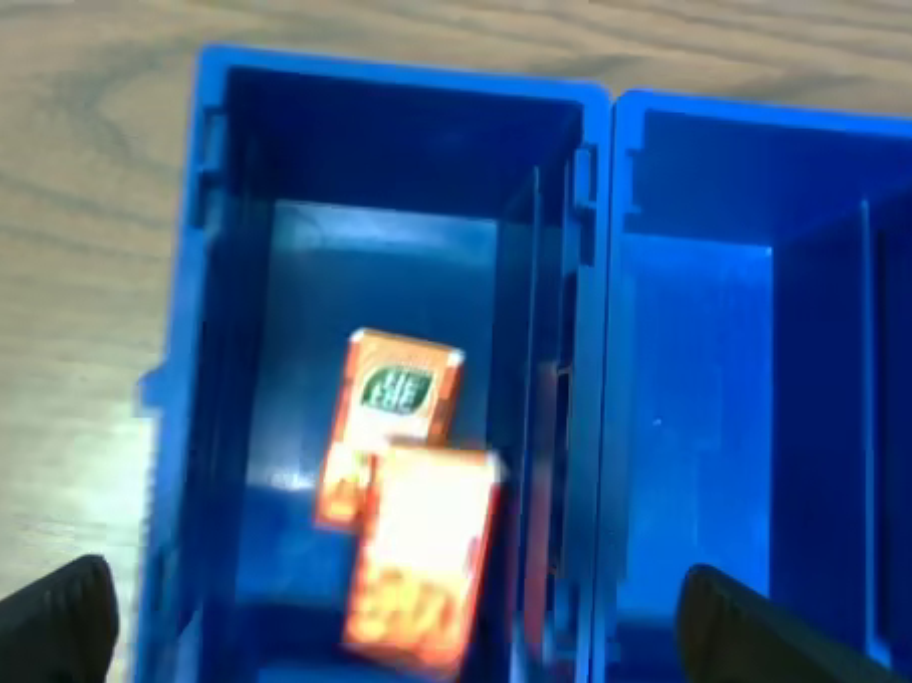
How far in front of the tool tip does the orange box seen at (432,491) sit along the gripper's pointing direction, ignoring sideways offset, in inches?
Around 2.8 inches to go.
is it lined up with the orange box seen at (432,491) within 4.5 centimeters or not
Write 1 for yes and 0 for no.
1
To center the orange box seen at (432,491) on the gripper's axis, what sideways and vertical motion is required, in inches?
Go 0.4 inches right and 1.3 inches down.
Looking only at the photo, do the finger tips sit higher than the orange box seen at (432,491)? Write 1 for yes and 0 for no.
0.
